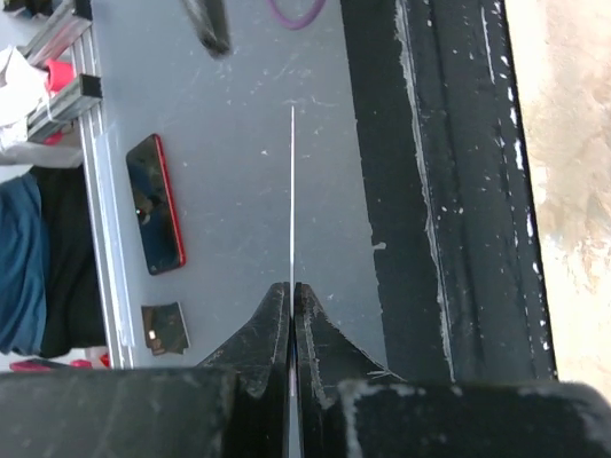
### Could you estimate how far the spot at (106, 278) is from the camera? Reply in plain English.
It's 63.3cm away.

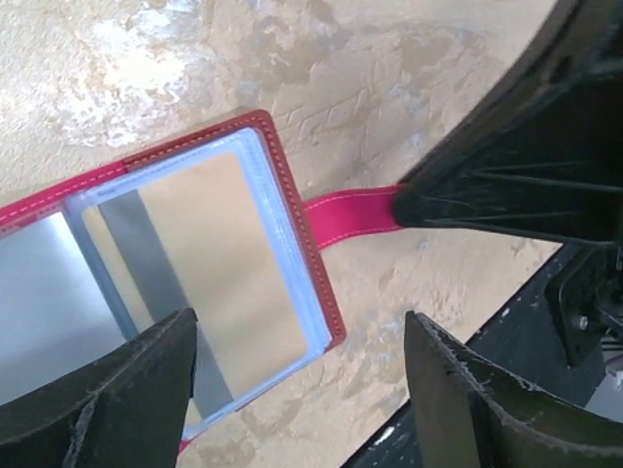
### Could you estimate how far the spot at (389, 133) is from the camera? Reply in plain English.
It's 24.9cm away.

